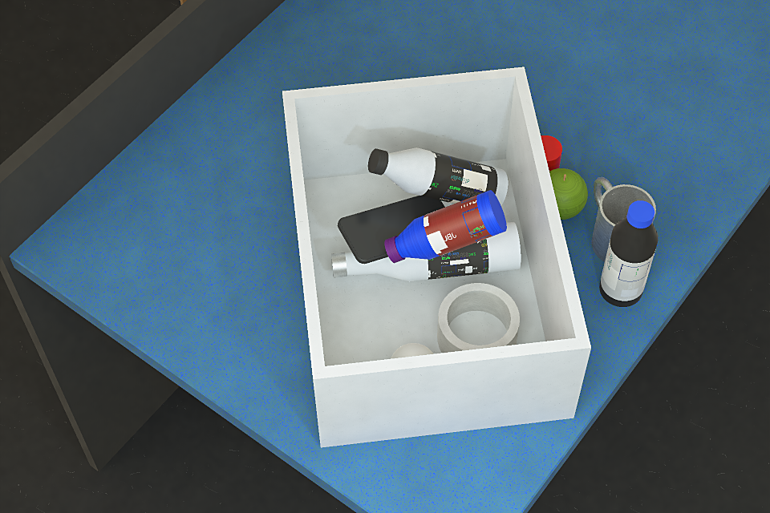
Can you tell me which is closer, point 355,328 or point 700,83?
point 355,328

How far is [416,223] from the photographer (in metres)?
1.563

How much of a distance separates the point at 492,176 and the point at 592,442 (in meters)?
0.783

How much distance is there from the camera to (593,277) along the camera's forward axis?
5.541 feet

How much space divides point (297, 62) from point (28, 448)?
2.838 feet

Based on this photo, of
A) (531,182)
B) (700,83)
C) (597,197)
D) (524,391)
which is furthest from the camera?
(700,83)

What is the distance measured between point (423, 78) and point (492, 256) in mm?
234

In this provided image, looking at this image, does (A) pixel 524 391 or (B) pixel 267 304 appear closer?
(A) pixel 524 391

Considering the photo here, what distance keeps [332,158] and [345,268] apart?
17.0 cm

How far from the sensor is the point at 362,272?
5.430ft

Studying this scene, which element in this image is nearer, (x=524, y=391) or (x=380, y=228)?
(x=524, y=391)

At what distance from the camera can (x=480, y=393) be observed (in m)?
1.499

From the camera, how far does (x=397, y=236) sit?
162.1cm

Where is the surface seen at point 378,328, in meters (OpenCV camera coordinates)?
(-0.008, 0.088, 1.648)

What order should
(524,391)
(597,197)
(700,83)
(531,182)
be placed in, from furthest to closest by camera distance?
(700,83) → (597,197) → (531,182) → (524,391)

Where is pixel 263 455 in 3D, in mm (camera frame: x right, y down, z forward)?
(-206, 338, 2271)

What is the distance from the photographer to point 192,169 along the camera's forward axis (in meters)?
1.786

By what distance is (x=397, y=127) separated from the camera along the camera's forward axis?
1704mm

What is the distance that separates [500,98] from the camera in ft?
5.516

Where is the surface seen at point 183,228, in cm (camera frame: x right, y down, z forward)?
(-26.1, -3.6, 173.4)

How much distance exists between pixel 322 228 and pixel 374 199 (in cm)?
8.1

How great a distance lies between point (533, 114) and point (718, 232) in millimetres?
306

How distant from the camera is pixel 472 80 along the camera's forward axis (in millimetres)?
1645
